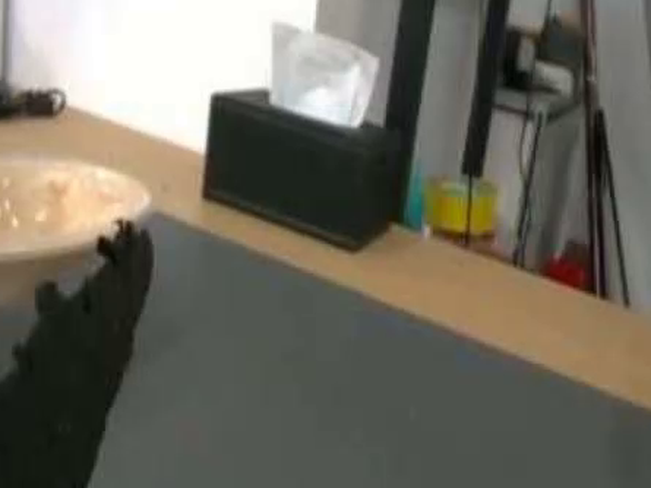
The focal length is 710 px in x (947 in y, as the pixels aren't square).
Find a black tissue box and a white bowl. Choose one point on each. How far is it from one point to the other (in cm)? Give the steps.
Black tissue box: at (315, 177), depth: about 79.7 cm
White bowl: at (47, 209), depth: about 56.0 cm
Offset in the image plane: about 19.2 cm
Depth offset = 79.7 - 56.0 = 23.7 cm
Straight-line distance = sqrt(offset in the image plane^2 + depth offset^2) = sqrt(19.2^2 + 23.7^2) = 30.5 cm
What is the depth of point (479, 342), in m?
0.653
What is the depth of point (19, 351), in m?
0.085
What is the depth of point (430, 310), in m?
0.692
